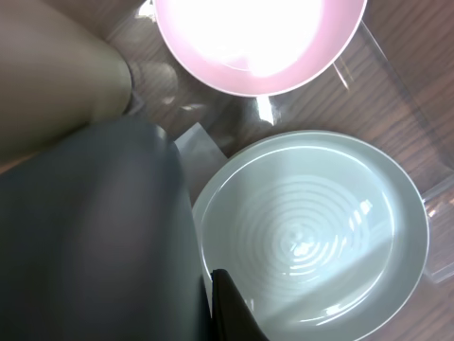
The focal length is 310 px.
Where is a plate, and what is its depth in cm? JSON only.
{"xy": [312, 227], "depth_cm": 25.6}
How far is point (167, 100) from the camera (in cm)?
25.6
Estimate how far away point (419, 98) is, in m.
0.244
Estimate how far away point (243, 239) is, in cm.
26.0
